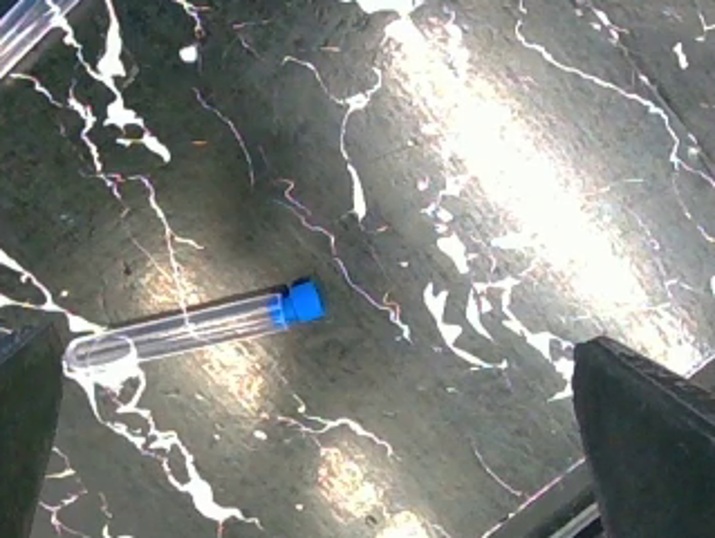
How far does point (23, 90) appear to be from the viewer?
28.6 centimetres

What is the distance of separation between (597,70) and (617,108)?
0.048 ft

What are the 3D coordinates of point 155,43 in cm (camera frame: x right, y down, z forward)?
(-6.7, -7.5, 28.5)

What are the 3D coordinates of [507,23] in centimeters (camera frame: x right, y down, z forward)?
(5.0, -8.1, 28.8)

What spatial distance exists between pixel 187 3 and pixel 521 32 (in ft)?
0.36

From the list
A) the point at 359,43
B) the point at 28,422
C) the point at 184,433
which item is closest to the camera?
the point at 28,422

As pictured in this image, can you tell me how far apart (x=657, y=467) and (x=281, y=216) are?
0.20 m

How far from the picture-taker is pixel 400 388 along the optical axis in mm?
308

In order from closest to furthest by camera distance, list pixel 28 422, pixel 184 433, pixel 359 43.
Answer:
pixel 28 422, pixel 359 43, pixel 184 433

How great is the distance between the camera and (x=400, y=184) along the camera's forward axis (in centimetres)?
29.6

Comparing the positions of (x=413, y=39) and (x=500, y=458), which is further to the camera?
(x=500, y=458)

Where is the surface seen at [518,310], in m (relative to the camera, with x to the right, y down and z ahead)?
(0.056, 0.014, 0.305)

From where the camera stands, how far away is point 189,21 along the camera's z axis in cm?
28.4

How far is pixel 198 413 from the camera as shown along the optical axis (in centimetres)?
30.7

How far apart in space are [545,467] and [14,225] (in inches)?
8.01

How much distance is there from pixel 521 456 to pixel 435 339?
5.3cm

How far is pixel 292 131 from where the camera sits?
29.1 cm

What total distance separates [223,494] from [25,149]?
13.8cm

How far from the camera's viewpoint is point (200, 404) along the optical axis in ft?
1.00

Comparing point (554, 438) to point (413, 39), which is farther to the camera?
point (554, 438)

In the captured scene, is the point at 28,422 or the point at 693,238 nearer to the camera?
the point at 28,422

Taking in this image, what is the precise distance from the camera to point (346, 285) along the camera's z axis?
301 millimetres

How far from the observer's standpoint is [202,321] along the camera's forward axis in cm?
29.9
